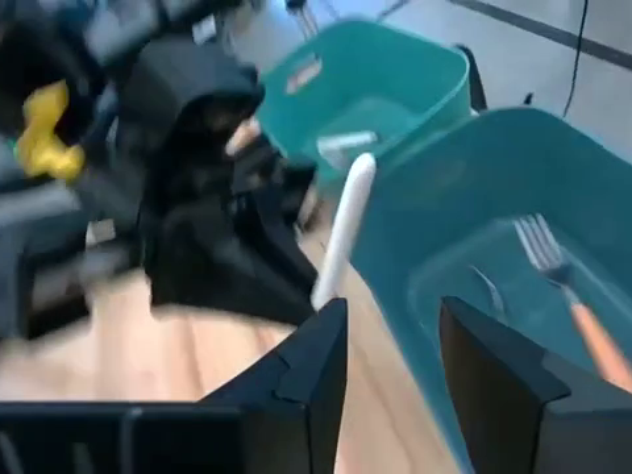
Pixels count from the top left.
- the pale orange handle located at 616,369 forward distance from tips along the gripper's axis (inches): 5.7
- the pale orange handle located at 616,369 left/right of gripper: right
- planar TCP move to the white handle located at 362,171 (inches; positive means right and down): -0.3, -0.8
- the pale orange handle located at 616,369 vertical misalignment, end effector frame (inches; positive means down): +5.1
